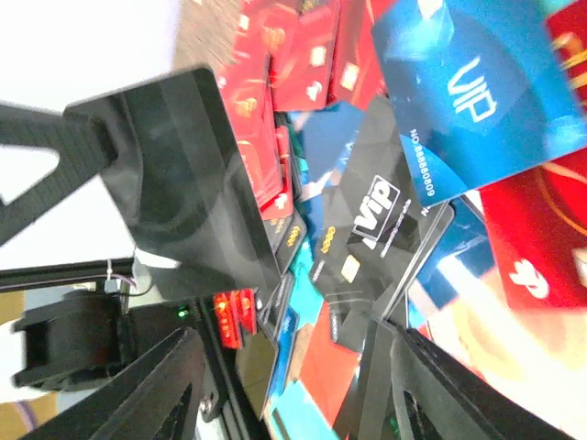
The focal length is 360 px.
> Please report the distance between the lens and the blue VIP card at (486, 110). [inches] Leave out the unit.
4.6
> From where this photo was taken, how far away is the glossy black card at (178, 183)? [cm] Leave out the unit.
12.4
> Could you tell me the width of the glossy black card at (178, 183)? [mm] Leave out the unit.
48
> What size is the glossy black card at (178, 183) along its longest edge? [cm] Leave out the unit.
7.8
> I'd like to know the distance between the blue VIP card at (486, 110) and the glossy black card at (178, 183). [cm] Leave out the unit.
10.7
